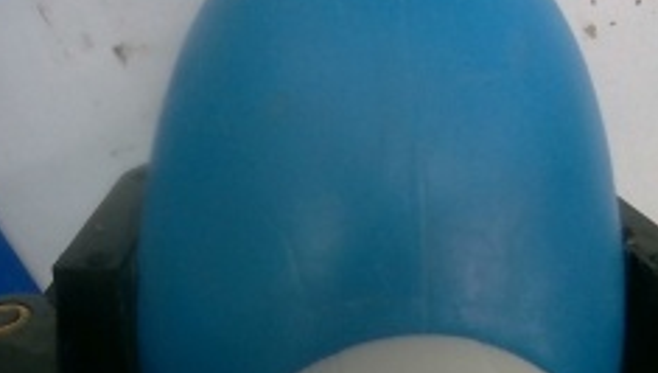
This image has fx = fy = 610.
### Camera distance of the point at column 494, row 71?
around 7.4 centimeters

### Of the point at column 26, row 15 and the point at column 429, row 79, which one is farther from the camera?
the point at column 26, row 15

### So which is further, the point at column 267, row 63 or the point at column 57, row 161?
the point at column 57, row 161

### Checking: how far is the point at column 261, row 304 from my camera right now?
around 6.7 centimeters

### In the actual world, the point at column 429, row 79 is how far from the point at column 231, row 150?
around 2.5 centimeters

